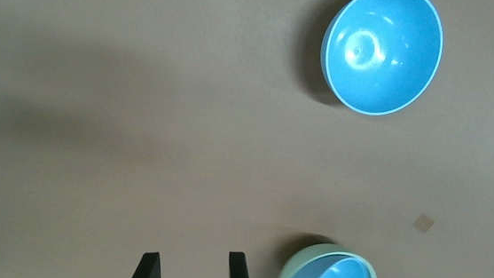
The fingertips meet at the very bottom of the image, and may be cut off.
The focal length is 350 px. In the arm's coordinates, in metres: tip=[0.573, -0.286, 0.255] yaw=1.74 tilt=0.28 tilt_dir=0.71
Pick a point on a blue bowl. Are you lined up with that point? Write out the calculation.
Blue bowl: pixel (382, 44)
Spot straight below the gripper: (176, 125)
Offset right in the picture ≈ 0.241 m
Offset up in the picture ≈ 0.089 m
Picture right, in the arm's axes = (cos(yaw), sin(yaw)) = (cos(1.74), sin(1.74)) = (-0.168, 0.986)
Picture up, in the arm's axes = (-sin(yaw), cos(yaw)) = (-0.986, -0.168)
Move = offset right × picture right + offset up × picture up = 0.241 × (-0.168, 0.986) + 0.089 × (-0.986, -0.168) = (-0.128, 0.223) m
New position = tip + move = (0.573, -0.286) + (-0.128, 0.223) = (0.445, -0.063) m
Distance to move = √((-0.128)² + 0.223²) = 0.257 m
Lined up (within 0.02 m)? 0.257 ≥ 0.02, so no
